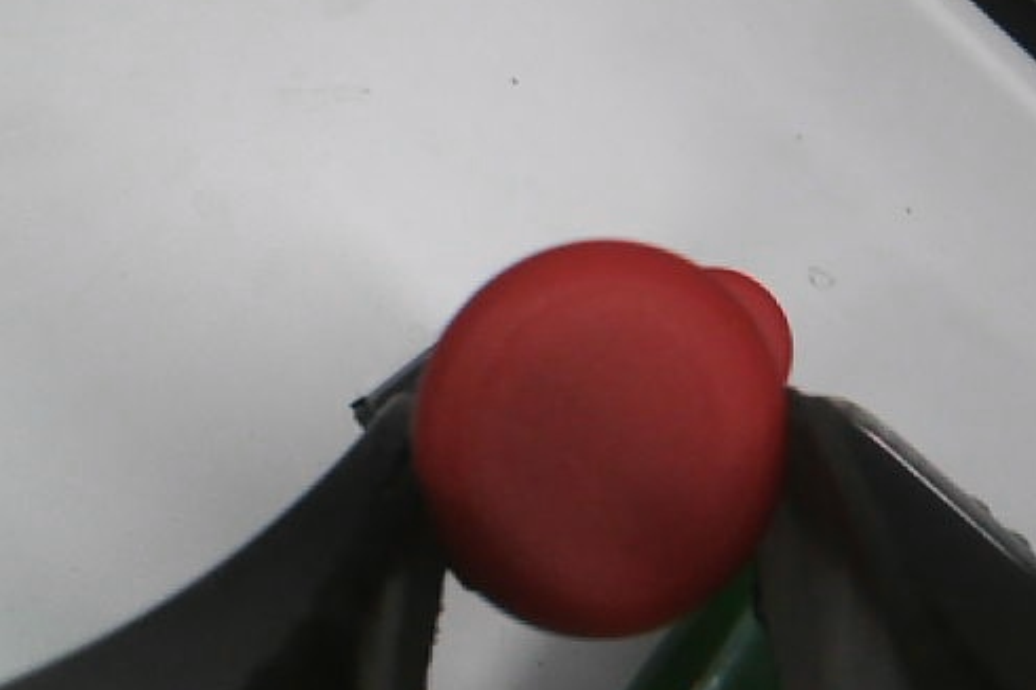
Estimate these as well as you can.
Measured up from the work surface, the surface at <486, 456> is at 0.19 metres.
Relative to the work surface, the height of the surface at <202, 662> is 0.22 metres.
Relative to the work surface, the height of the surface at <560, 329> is 0.20 metres.
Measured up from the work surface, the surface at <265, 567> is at 0.21 metres.
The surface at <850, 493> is 0.21 metres above the work surface.
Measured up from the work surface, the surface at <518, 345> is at 0.19 metres.
